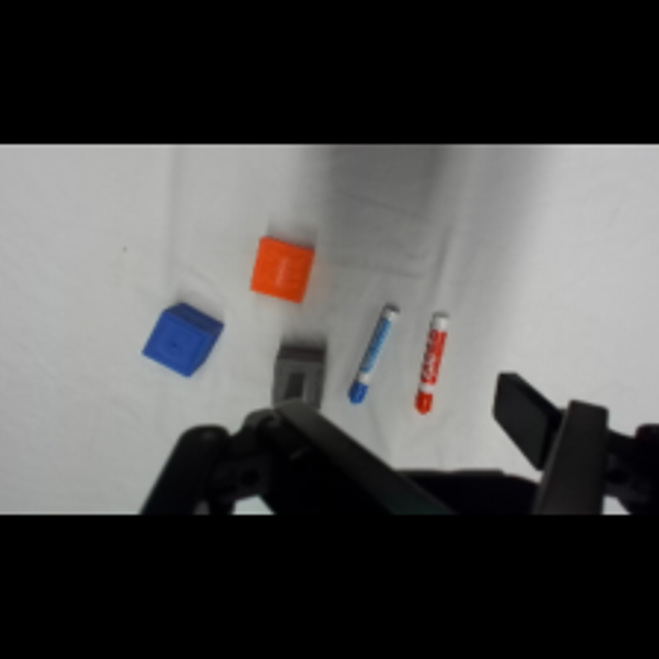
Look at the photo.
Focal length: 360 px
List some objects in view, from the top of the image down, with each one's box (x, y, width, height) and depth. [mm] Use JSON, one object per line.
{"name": "orange cube", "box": [250, 238, 65, 65], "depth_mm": 360}
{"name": "blue cube", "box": [144, 303, 80, 74], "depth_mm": 373}
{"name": "blue marker", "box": [347, 306, 53, 97], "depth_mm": 413}
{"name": "red marker", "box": [415, 312, 35, 103], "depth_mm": 421}

